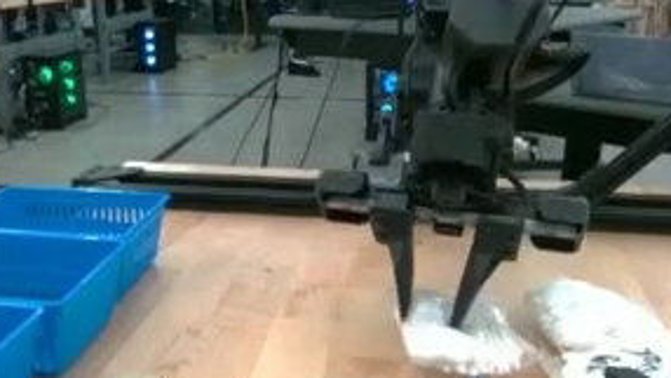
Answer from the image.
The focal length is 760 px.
- What's the range from the camera to the spot at (123, 207) in inches?
- 24.8 inches
- Please estimate how far the spot at (486, 153) lies from the spot at (261, 226). Give it in inches.
- 12.7 inches
- Estimate how far from the lens the spot at (275, 308) is. Give it in inches.
- 22.4 inches
- How far off is the spot at (123, 207) from the spot at (517, 48) in inches?
- 13.4 inches
